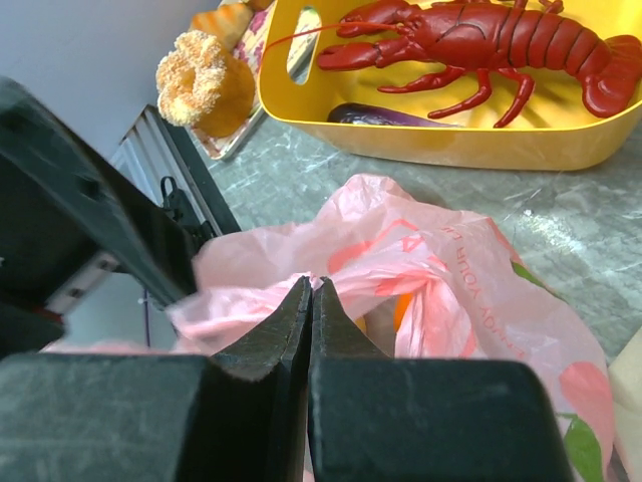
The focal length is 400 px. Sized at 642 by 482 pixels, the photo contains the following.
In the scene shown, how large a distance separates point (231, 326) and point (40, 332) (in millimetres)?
109

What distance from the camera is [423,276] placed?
7.42 inches

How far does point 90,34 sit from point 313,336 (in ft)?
2.142

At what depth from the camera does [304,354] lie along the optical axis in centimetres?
8.6

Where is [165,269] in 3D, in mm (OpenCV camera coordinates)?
(-70, 13, 169)

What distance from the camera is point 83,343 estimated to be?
65.2 centimetres

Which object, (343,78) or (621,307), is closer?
(621,307)

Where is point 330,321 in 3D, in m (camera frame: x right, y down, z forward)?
(0.001, 0.021, 0.100)

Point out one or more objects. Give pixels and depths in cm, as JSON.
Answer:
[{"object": "purple vegetable", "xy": [386, 117], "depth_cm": 37.5}, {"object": "red lobster", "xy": [482, 45], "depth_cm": 31.1}]

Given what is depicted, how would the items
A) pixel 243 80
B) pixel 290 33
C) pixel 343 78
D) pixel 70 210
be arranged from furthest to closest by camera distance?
pixel 243 80, pixel 343 78, pixel 290 33, pixel 70 210

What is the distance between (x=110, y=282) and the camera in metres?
0.641

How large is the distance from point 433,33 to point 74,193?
0.304 m

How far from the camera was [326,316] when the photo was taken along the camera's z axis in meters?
0.103

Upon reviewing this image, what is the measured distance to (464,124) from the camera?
360 mm

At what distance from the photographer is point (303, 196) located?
18.37 inches

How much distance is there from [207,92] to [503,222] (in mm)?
368

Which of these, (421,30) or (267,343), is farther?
(421,30)

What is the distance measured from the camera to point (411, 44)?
0.348 metres
